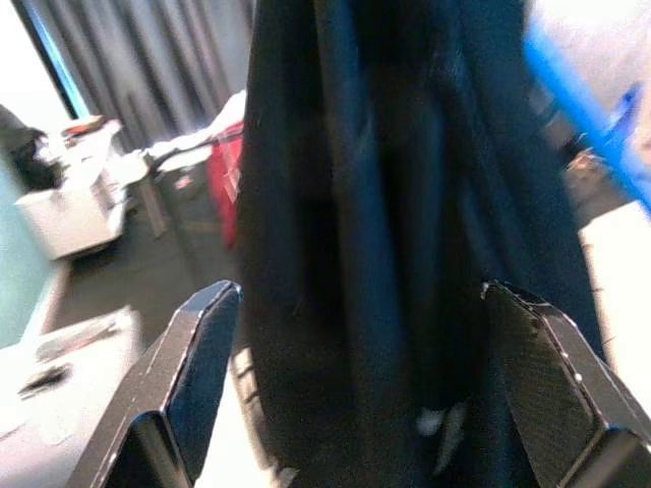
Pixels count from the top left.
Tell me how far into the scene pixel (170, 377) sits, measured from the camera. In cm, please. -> 7.2 centimeters
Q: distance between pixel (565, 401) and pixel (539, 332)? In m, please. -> 0.014 meters
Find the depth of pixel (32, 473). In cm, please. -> 83.4 centimeters
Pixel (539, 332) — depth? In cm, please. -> 8.3 centimeters
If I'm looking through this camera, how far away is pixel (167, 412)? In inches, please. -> 2.6 inches
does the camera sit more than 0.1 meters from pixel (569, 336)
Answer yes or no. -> no
